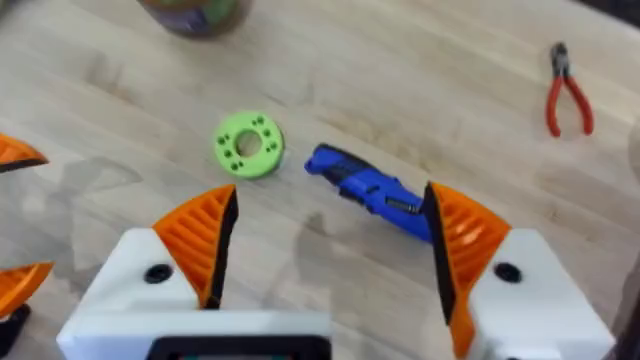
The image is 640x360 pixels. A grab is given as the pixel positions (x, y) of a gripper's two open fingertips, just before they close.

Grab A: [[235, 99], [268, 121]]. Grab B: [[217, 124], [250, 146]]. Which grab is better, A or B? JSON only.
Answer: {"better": "B", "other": "finger_hits_object"}

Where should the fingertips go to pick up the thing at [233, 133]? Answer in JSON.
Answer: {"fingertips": [[249, 183], [253, 149]]}

